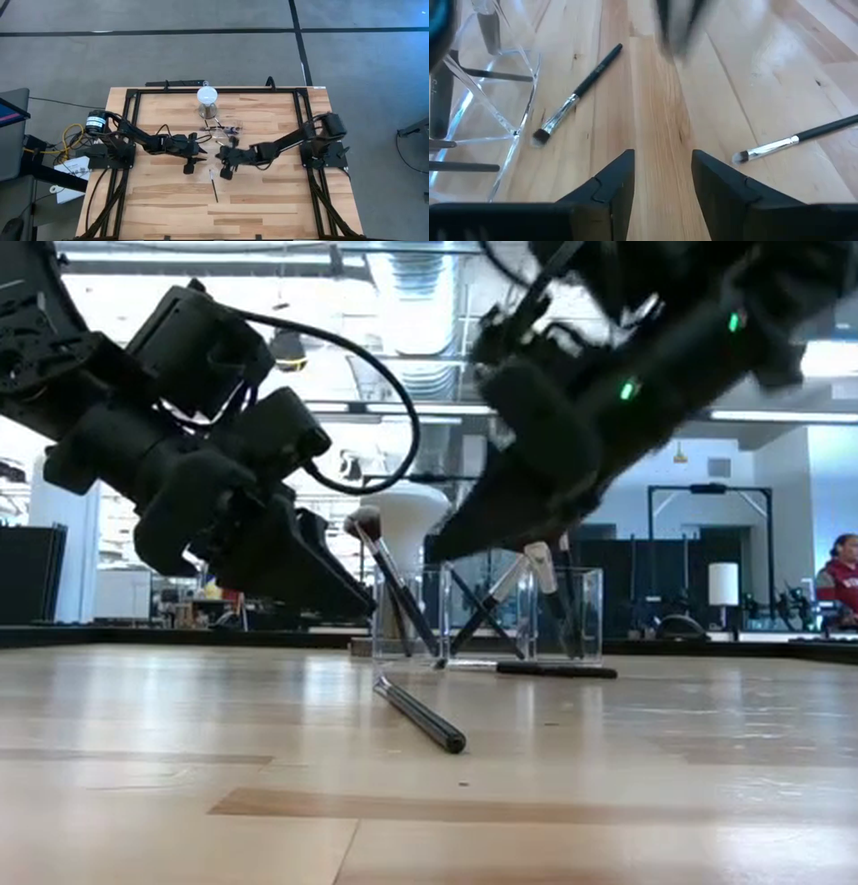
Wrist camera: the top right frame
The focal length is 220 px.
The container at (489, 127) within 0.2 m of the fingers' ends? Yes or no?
yes

